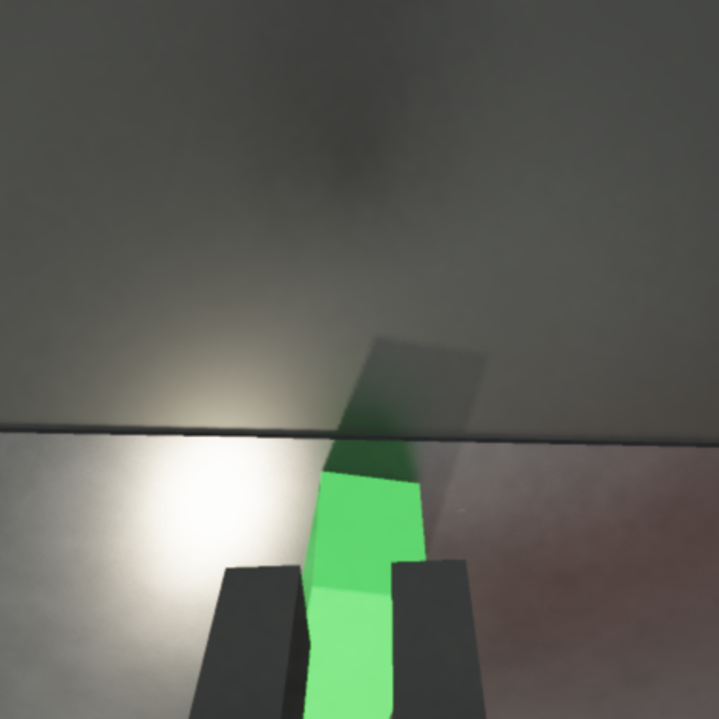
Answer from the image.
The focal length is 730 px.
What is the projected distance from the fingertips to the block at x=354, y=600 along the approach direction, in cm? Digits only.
5.2
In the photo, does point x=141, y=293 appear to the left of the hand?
Yes.
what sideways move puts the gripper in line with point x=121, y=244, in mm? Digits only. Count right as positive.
-65
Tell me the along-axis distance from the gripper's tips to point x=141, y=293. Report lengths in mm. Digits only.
101
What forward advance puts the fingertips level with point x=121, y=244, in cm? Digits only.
10.1
